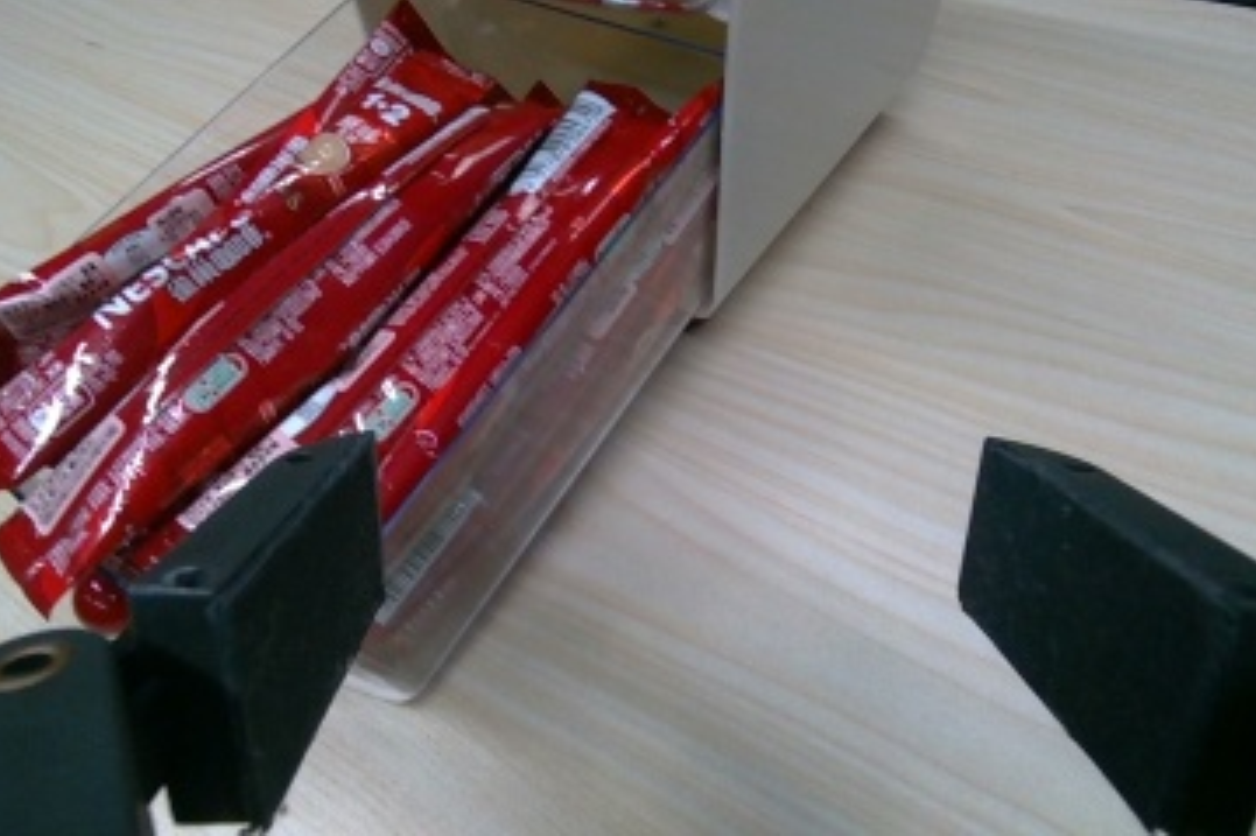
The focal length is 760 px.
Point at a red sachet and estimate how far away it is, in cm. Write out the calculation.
Position in the image: (246, 369)
Endpoints: (13, 573), (539, 106)
Size in pixels = sqrt((539 - 13)^2 + (573 - 106)^2) = 703 px
Actual size ≈ 14.7 cm
Depth = focal length * actual size / size in pixels = 760 * 14.7 / 703 = 15.9 cm
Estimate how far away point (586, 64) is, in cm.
19.6
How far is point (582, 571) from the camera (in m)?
0.195
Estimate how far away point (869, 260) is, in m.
0.252
